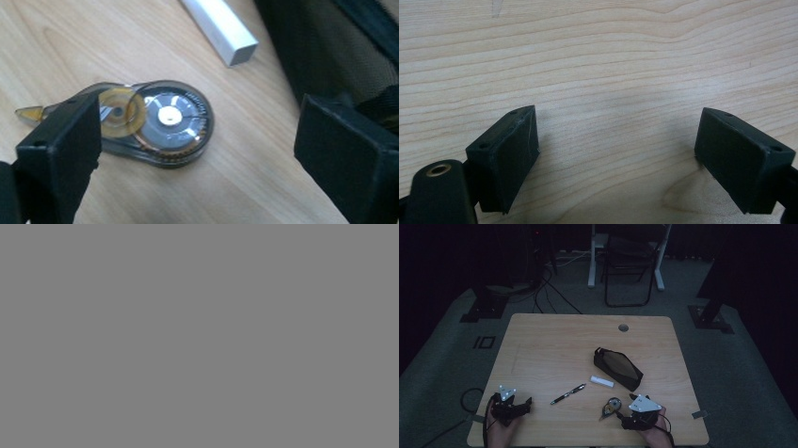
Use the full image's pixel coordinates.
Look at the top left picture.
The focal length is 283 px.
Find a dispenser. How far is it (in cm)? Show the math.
Location: (155, 121)
Edges: (150, 82), (150, 163)
Size in the image = 163 - 82 = 81 px
Physical size: about 4.3 cm
Depth = focal length * physical size / size in the image = 283 * 4.3 / 81 = 15.0 cm
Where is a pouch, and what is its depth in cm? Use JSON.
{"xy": [344, 34], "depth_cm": 13.4}
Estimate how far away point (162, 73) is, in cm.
18.5
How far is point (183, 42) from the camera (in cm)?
20.4
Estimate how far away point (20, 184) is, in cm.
6.5
